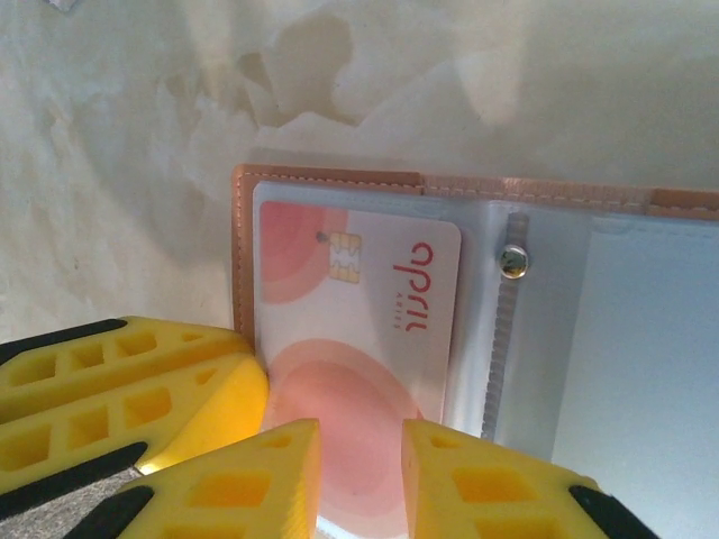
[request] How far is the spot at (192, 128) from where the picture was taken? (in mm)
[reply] approximately 144 mm
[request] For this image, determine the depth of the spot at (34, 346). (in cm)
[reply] approximately 11.7 cm
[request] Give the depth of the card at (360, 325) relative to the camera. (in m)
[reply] approximately 0.104 m
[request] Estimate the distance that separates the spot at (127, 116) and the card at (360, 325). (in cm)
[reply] approximately 12.7 cm
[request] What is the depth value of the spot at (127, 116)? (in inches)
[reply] approximately 6.4 in
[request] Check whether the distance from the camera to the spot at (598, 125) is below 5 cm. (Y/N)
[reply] N
